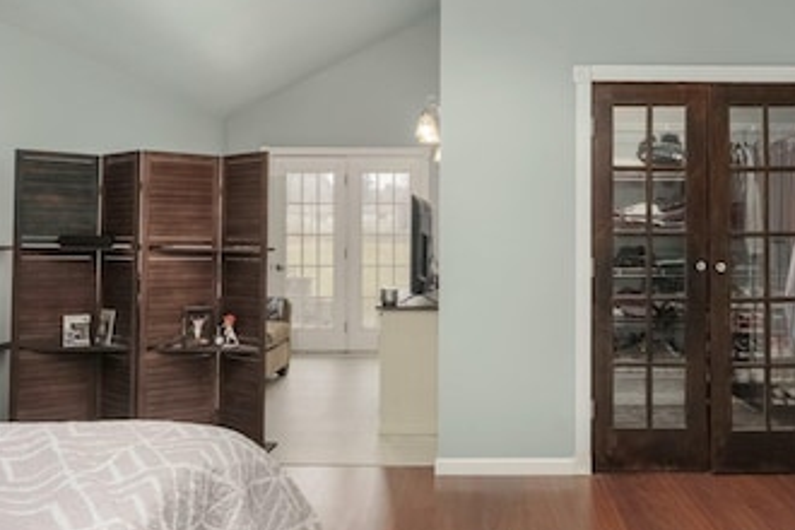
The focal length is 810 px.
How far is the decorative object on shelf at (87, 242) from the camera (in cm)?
407.8
